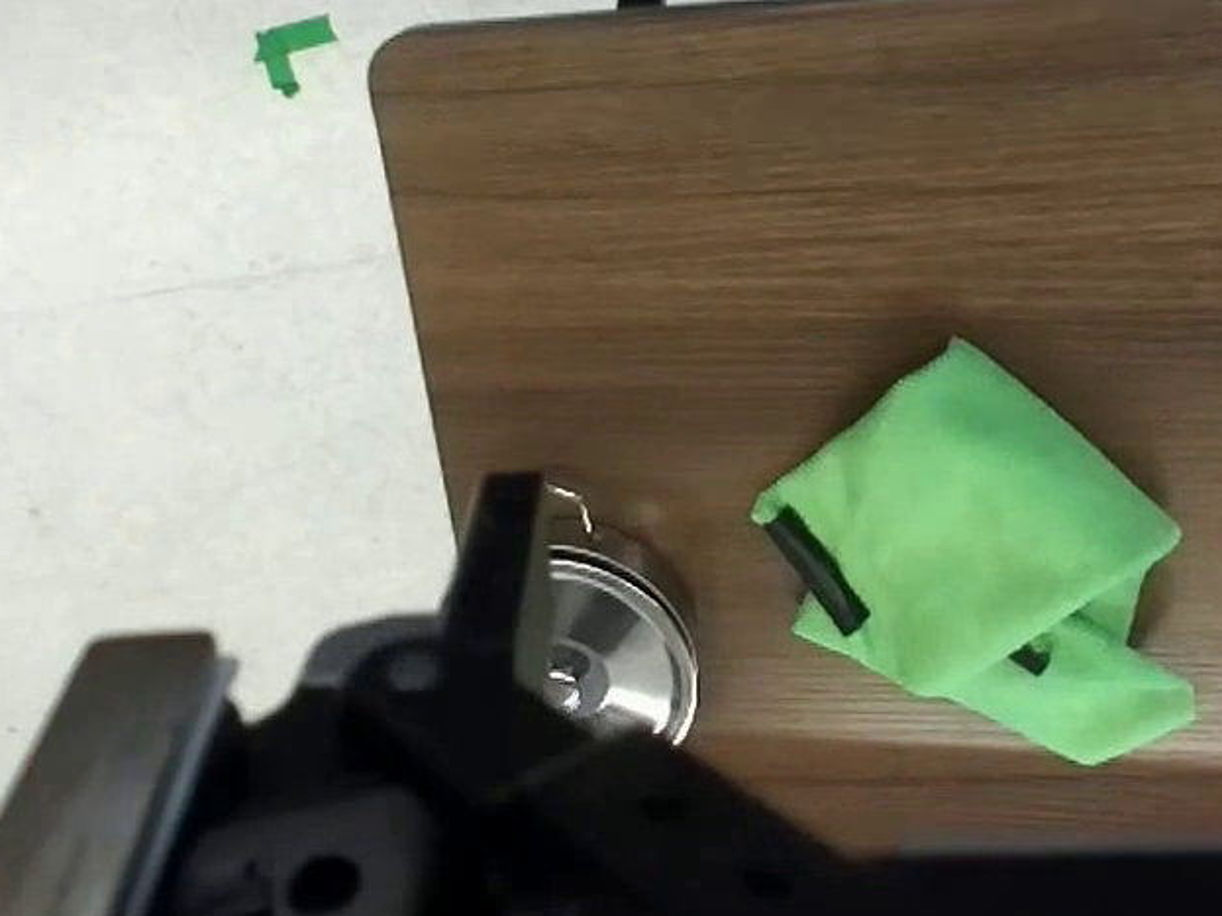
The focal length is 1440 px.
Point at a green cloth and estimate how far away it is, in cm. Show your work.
Location: (983, 526)
Edges: (833, 437), (1162, 738)
Span in the image = √((1162 − 833)² + (738 − 437)²) = 446 px
Physical span ≈ 15.3 cm
Distance from the camera = focal length × physical span ÷ span in the image = 1440 × 15.3 ÷ 446 = 49.4 cm
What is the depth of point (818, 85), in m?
0.460
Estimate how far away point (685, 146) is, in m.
0.477
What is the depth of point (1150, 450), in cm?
48.8
